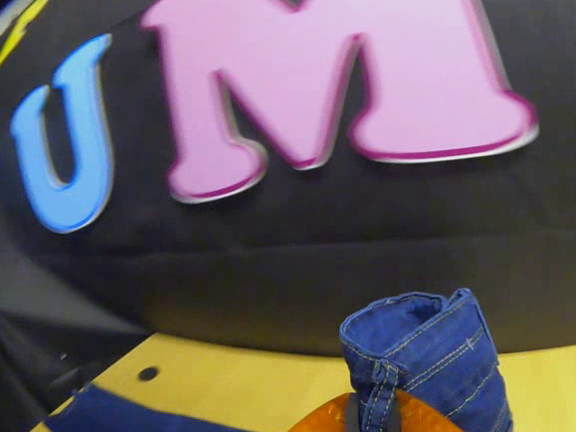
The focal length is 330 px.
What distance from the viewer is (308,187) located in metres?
0.310

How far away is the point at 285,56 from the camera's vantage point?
0.873 feet

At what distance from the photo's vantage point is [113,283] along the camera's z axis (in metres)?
0.527

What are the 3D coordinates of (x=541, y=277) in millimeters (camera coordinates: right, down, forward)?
(278, 73, 266)

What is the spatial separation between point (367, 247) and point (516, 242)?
0.158 m

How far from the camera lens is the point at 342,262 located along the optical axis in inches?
13.46

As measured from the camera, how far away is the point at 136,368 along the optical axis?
553 mm

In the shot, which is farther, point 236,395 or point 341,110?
point 236,395

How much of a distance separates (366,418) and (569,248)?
0.306 meters

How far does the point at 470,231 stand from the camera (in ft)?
0.898

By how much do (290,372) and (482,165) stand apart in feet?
1.425

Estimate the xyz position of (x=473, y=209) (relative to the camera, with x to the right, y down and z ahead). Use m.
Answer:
(0.171, -0.010, 0.262)

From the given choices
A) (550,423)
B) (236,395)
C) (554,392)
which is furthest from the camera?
(236,395)

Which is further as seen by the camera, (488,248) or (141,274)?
(141,274)

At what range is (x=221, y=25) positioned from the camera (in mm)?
279

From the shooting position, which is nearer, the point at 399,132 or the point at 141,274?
the point at 399,132

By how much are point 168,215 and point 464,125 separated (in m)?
0.347

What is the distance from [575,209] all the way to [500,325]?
202mm

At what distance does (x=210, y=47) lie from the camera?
290 mm

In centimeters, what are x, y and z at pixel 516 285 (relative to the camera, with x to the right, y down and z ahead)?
(25.4, 8.5, 28.3)

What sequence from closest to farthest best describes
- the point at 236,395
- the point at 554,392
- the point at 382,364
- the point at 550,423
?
the point at 382,364, the point at 550,423, the point at 554,392, the point at 236,395

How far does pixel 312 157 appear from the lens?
294 millimetres

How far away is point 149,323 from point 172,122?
1.517ft
